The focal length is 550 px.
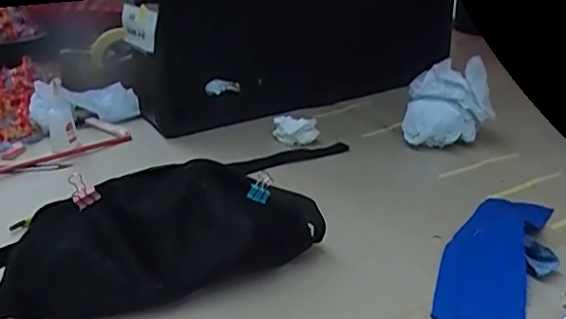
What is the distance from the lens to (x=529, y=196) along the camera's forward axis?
2.109ft

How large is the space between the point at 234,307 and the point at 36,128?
509mm

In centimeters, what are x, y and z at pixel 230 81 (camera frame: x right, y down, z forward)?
(-9.3, -13.9, 97.1)

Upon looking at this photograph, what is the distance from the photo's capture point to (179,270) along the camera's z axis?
1.505ft

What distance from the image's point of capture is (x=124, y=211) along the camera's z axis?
1.464 ft

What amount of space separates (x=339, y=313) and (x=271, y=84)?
2.106ft

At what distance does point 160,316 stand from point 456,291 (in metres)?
0.248

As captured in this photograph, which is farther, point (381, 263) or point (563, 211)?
point (563, 211)

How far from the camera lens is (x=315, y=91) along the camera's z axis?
3.707 feet

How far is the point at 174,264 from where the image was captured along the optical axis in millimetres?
457

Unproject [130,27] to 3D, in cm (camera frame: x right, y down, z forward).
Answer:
(-20.9, -18.2, 75.4)

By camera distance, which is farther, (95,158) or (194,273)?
(95,158)

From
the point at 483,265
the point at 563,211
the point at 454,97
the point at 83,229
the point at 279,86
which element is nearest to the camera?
the point at 83,229

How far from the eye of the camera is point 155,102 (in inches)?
35.53

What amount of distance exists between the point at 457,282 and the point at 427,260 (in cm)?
4.5

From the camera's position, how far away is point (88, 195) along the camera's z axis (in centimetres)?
44.5

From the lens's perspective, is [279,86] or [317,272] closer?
[317,272]

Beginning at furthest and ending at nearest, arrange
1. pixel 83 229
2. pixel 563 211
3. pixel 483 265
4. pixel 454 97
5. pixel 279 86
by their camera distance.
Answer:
pixel 279 86 > pixel 454 97 > pixel 563 211 > pixel 483 265 > pixel 83 229

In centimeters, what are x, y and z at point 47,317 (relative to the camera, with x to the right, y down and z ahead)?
(-19.4, 13.0, 45.1)

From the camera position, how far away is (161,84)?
0.872 meters

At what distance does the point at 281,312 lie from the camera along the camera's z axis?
0.455 m

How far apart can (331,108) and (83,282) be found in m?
0.568

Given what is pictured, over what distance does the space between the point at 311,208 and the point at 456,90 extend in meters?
0.327
